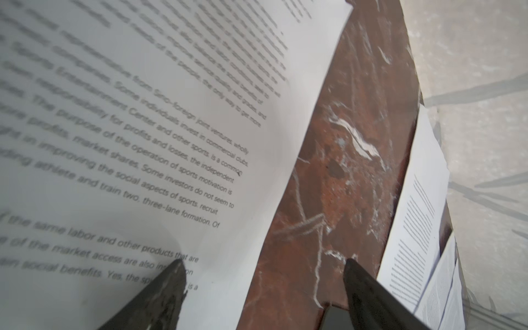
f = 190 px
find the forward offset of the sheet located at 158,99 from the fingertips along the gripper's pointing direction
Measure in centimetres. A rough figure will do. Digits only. 3
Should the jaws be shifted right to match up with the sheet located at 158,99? No.
